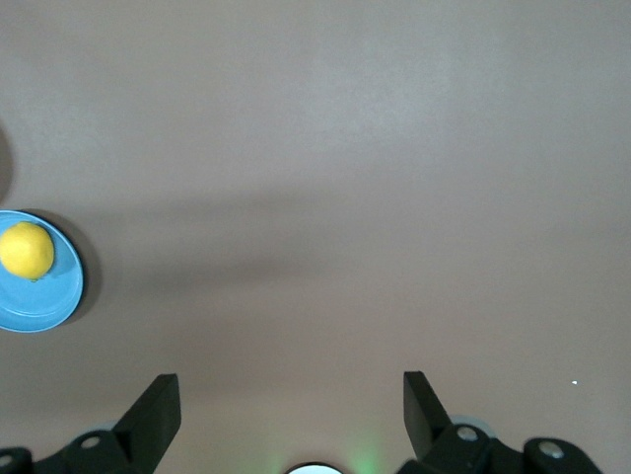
Can you tell me whether the surface at (56, 123) or the surface at (471, 376) is closer to the camera? That would be the surface at (56, 123).
how far away is the surface at (406, 243) from the camera in this shot
Answer in millimeters. 600 mm.
Tell me how far it is between the surface at (406, 243) and the surface at (454, 256). Answer in millimeters. Approximately 79 mm.
Would the surface at (454, 256) be more than 1000 mm from the camera in this shot? Answer yes or no. No
If you stretched a string from the surface at (77, 182) straight to the surface at (56, 123), how long would it be, in millimeters? I'd say 87 mm.
Estimate how far from the lens the surface at (161, 272) is. Answer in millimeters. Roughly 612 mm from the viewpoint.
